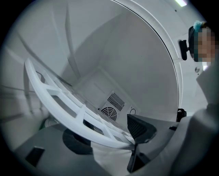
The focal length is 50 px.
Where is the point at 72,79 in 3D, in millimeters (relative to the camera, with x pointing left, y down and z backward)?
(97, -24, -115)

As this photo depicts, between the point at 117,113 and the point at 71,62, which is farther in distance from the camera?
the point at 117,113

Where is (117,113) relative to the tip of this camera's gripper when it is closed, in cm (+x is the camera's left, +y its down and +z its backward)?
(-2.5, 5.8, -11.1)

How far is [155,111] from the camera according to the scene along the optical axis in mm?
184

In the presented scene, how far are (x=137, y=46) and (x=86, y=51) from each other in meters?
0.100

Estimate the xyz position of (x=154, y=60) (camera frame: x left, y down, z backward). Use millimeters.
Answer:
(-89, -59, -78)

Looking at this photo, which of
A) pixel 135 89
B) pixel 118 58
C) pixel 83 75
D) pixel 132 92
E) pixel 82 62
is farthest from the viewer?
pixel 132 92

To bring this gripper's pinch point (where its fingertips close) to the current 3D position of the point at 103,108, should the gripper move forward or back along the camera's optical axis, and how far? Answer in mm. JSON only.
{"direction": "forward", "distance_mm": 80}

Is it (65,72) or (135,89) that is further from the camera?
(135,89)

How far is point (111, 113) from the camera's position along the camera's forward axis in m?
0.195

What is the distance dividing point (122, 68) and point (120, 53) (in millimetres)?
46

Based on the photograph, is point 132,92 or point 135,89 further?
point 132,92

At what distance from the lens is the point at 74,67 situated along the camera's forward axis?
85 millimetres

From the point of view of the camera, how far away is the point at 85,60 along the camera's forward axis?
0.098 m

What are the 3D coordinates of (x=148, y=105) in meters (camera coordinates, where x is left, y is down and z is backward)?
(-0.172, 0.076, -0.193)

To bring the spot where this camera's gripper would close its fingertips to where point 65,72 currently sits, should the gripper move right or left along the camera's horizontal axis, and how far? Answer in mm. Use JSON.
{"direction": "left", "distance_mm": 88}

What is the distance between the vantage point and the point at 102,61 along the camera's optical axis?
174mm

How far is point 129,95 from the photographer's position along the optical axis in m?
0.236

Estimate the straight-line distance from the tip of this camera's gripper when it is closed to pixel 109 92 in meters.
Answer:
0.116

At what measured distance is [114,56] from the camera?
0.429 feet

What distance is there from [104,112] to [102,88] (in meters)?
0.094

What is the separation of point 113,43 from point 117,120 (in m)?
0.280

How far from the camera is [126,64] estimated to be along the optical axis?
13.0 centimetres

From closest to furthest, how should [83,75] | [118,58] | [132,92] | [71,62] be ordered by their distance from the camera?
1. [71,62]
2. [118,58]
3. [83,75]
4. [132,92]

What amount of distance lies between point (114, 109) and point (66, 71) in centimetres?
20.3

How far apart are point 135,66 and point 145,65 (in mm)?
27

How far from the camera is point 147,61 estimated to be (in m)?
0.089
